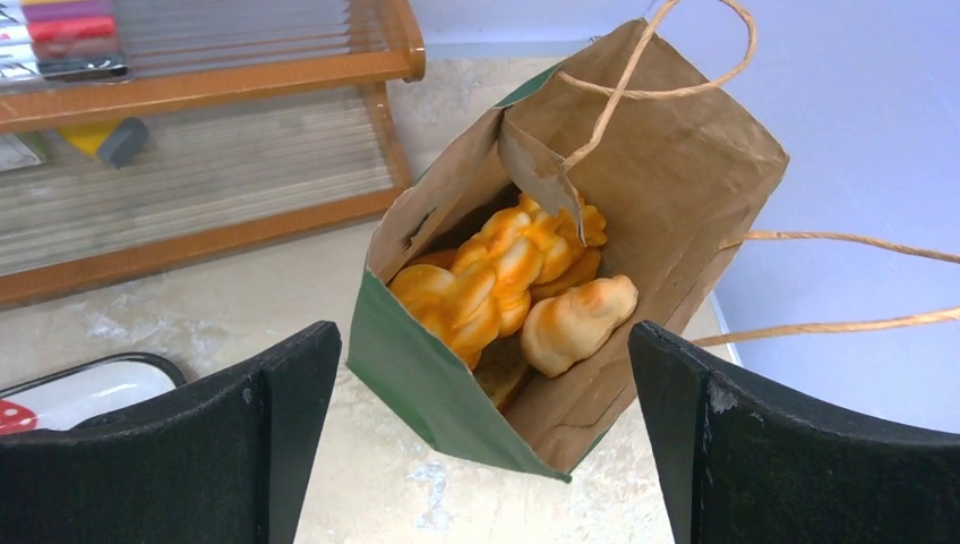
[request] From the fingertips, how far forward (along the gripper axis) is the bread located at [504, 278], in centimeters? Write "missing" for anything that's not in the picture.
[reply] 11.0
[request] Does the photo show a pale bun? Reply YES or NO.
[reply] YES.
